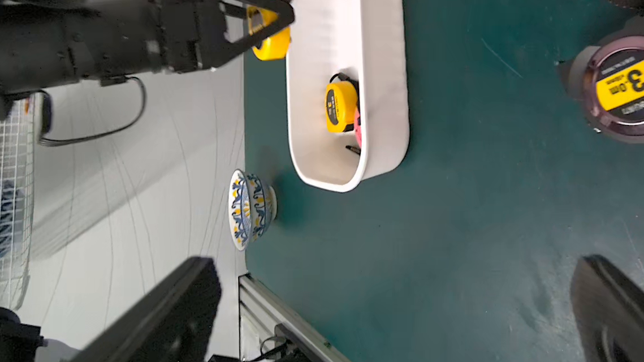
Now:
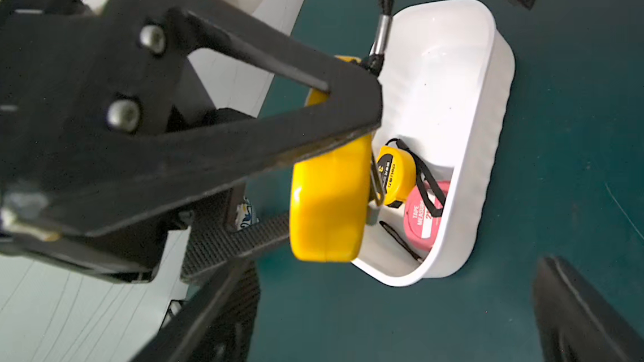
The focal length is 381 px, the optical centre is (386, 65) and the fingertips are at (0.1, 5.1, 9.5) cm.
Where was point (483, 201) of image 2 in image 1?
[405, 95]
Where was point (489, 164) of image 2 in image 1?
[400, 63]
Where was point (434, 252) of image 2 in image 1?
[364, 150]
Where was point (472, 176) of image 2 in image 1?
[383, 77]
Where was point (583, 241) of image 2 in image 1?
[477, 94]
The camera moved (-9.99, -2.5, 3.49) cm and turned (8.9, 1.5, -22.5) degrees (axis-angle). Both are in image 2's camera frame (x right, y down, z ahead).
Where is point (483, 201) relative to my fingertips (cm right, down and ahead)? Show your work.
Match in image 1: (405, 95)
Lens distortion: small
With the camera's turn undone = (405, 95) rotated by (-8.9, -1.5, 22.5) degrees = (371, 157)
Shift in x = 371 − 483 = -112 px
Pixels from centre = 371 − 386 = -15 px
Depth = (focal length × move right − pixels from centre × move ahead) / shift = (381 × (-9.99) − (-15) × 3.49) / (-112) = (-3806.19 − (-52.35)) / (-112) = -3753.84 / (-112) = 33.5 cm
Right of the camera ≈ 8.5 cm
Down from the camera ≈ 11.2 cm
From the fingertips = (right, down, depth) − fingertips = (8.5, 11.2, 33.5) − (0.1, 5.1, 9.5) = (8.4, 6.1, 24.0) cm
Would the fingertips close on that exact spot? no
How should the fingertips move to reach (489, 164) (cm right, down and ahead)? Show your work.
Match in image 1: (400, 63)
Lens distortion: small
With the camera's turn undone = (400, 63) rotated by (-8.9, -1.5, 22.5) degrees = (378, 125)
Shift in x = 378 − 489 = -111 px
Pixels from centre = 378 − 386 = -8 px
Depth = (focal length × move right − pixels from centre × move ahead) / shift = (381 × (-9.99) − (-8) × 3.49) / (-111) = (-3806.19 − (-27.92)) / (-111) = -3778.27 / (-111) = 34.0 cm
Right of the camera ≈ 9.2 cm
Down from the camera ≈ 8.3 cm
From the fingertips = (right, down, depth) − fingertips = (9.2, 8.3, 34.0) − (0.1, 5.1, 9.5) = (9.1, 3.2, 24.5) cm
Would the fingertips close on that exact spot? no
